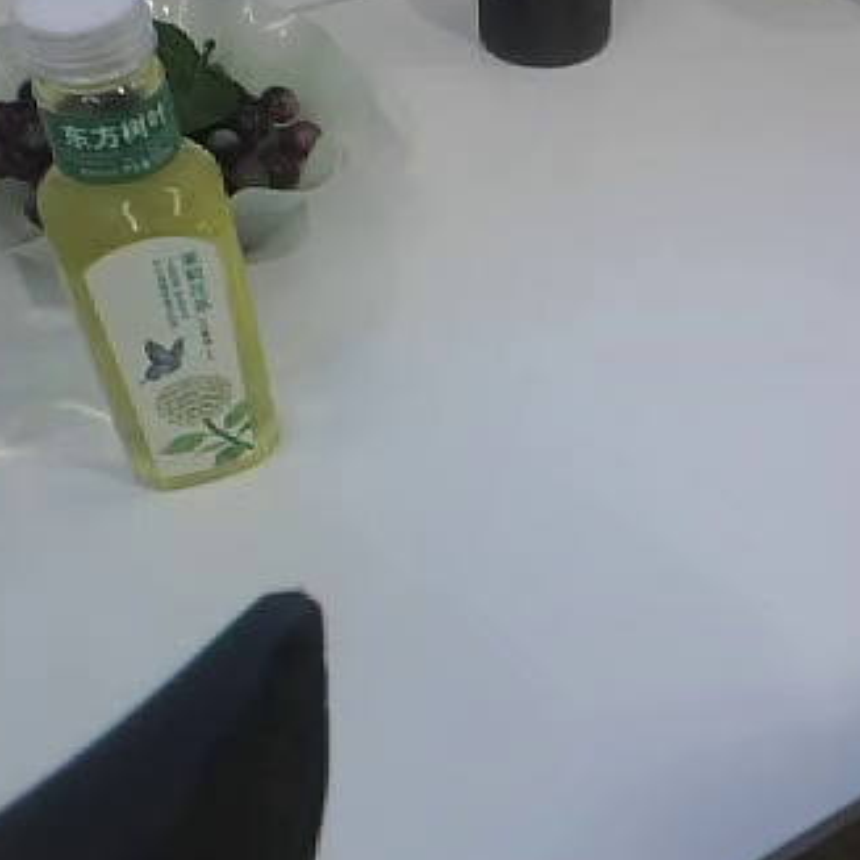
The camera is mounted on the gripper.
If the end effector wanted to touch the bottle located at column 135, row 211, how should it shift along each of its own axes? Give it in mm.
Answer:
Move 159 millimetres left, 43 millimetres down and 321 millimetres forward.
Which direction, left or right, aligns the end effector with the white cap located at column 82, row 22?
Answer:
Left, I think.
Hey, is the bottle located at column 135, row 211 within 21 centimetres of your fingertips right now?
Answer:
No
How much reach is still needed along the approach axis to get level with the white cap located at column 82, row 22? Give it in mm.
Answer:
Around 305 millimetres forward.
